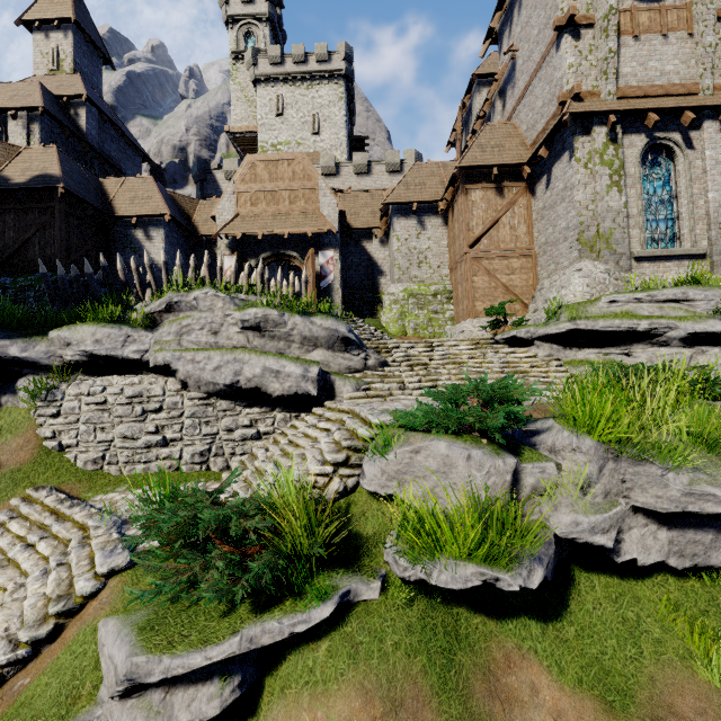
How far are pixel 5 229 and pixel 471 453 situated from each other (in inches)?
857

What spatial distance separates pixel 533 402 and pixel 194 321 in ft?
31.0

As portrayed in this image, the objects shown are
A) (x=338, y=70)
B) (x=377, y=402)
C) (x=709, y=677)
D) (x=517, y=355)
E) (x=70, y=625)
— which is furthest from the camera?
(x=338, y=70)

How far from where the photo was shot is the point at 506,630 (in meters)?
4.57

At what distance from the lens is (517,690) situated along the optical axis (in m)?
4.12

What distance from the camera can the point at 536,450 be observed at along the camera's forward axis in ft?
17.7

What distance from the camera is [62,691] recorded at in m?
4.17

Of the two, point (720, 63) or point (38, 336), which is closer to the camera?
point (38, 336)

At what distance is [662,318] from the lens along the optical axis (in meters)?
10.5

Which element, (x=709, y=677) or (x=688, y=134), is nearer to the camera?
(x=709, y=677)

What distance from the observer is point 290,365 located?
10188mm

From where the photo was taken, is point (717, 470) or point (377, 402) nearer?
point (717, 470)

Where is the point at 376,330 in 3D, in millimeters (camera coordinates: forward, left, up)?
(17141, -777, 1419)

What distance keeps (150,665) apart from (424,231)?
18.9m

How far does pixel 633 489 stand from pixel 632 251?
1130 cm

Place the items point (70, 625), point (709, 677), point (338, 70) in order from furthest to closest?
point (338, 70) > point (70, 625) > point (709, 677)

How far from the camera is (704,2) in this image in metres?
12.4

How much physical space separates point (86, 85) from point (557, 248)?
3100 cm

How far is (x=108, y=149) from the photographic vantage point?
24.5 meters

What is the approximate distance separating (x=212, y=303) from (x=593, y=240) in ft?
42.8

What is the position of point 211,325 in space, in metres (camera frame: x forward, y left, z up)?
(10.85, 4.49, 1.07)

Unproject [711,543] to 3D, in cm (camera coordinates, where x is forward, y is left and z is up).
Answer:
(468, -456, -238)

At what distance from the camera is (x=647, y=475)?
15.1 ft
